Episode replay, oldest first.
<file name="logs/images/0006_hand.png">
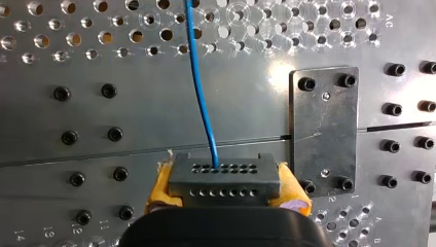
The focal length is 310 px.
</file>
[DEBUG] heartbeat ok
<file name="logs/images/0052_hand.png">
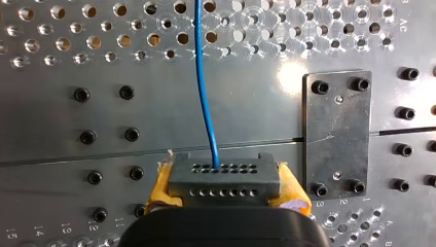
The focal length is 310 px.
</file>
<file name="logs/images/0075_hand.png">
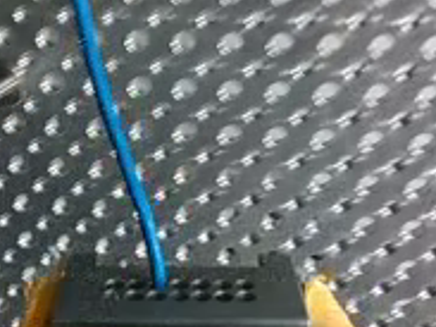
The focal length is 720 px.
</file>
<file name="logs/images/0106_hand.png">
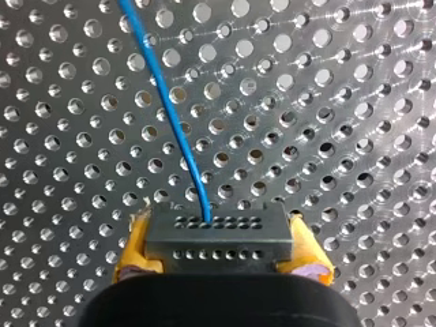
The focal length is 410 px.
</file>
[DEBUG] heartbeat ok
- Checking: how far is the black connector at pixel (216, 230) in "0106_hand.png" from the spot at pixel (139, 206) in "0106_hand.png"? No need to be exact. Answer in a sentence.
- The estimated distance from the spot at pixel (139, 206) in "0106_hand.png" to the black connector at pixel (216, 230) in "0106_hand.png" is 15 cm.
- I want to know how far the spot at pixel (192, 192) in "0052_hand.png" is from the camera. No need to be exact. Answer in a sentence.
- From where the picture was taken, the spot at pixel (192, 192) in "0052_hand.png" is about 10 cm away.
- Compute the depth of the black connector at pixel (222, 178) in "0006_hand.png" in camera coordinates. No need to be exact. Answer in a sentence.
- The estimated depth of the black connector at pixel (222, 178) in "0006_hand.png" from the camera is 11 cm.
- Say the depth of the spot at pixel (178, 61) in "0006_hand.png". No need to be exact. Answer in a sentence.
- The distance between the lens and the spot at pixel (178, 61) in "0006_hand.png" is 21 cm.
